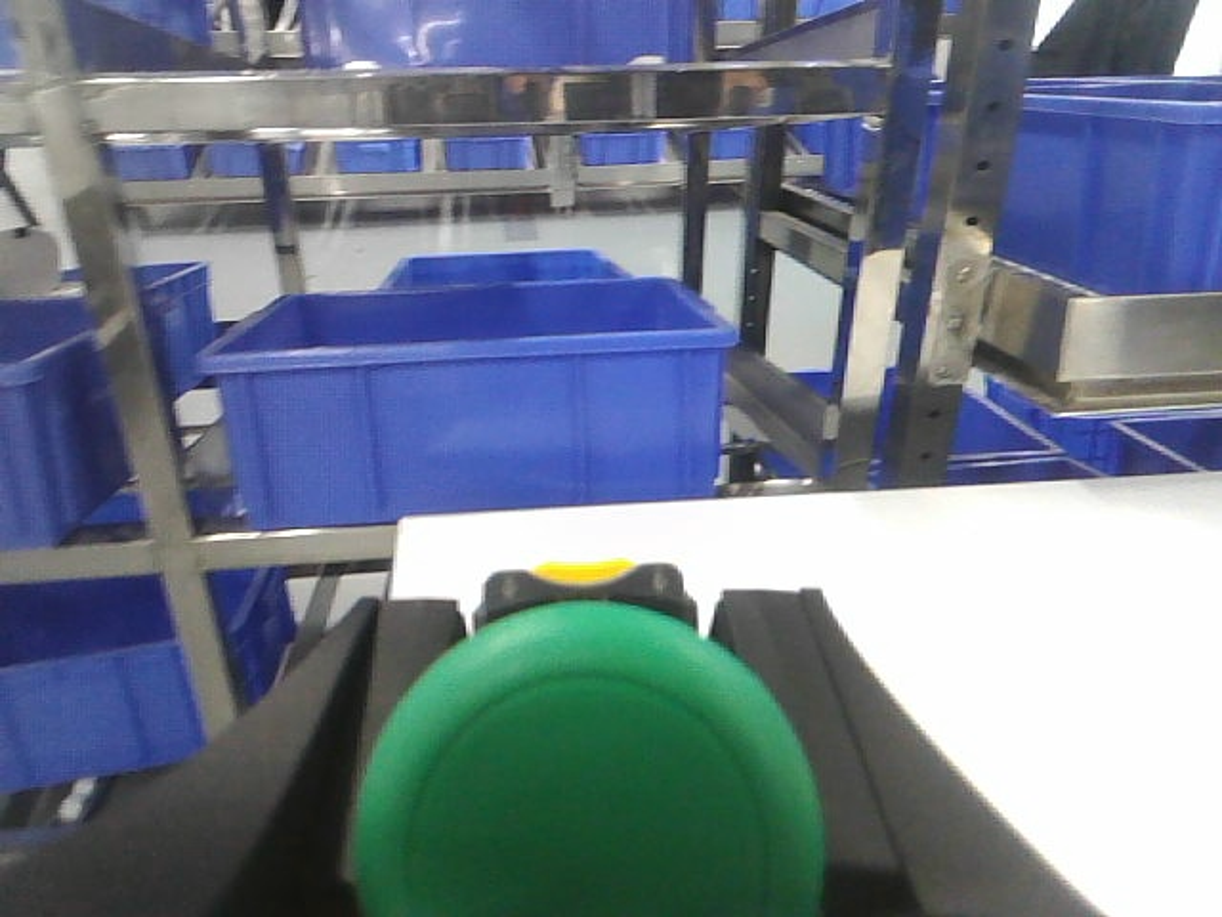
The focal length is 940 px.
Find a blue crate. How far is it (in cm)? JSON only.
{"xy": [379, 405], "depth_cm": 83.1}
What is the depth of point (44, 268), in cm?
139.5
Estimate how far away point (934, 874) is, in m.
0.070
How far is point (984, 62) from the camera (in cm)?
77.3
